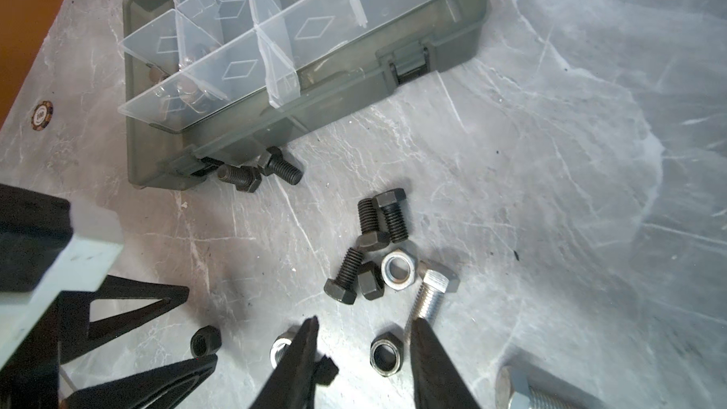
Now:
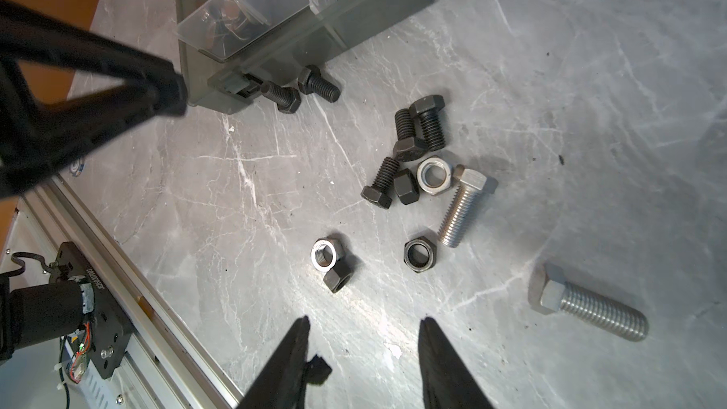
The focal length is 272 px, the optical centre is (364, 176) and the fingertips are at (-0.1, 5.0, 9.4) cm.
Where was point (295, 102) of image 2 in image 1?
[255, 182]
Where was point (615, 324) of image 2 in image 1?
out of view
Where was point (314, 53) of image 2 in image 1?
[276, 133]
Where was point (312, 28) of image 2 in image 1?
[273, 119]
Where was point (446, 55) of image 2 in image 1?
[406, 145]
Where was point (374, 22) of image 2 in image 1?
[336, 107]
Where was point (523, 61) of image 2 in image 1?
[476, 157]
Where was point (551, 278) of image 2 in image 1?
[516, 388]
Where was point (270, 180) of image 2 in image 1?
[226, 264]
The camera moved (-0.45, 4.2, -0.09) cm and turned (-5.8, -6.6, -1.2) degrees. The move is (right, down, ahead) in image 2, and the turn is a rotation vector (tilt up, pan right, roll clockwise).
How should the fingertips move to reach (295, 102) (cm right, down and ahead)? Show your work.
In image 1: (255, 182)
Lens distortion: small, but non-square pixels can throw off triangulation
Depth by eye ≈ 24.7 cm
Right of the camera ≈ -6.2 cm
Down from the camera ≈ -6.3 cm
Offset = (right, down, depth) - fingertips = (-6.2, -6.3, 24.7) - (-0.1, 5.0, 9.4) = (-6.1, -11.3, 15.3) cm
Would closing now pinch that exact spot? no
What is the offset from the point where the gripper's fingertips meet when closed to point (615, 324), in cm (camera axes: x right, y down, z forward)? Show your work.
In image 1: out of view, so can't triangulate
Depth by eye ≈ 13.7 cm
Right of the camera ≈ 12.7 cm
Down from the camera ≈ 7.0 cm
Offset = (right, down, depth) - fingertips = (12.7, 7.0, 13.7) - (-0.1, 5.0, 9.4) = (12.8, 2.0, 4.3) cm
Would closing now pinch that exact spot? no
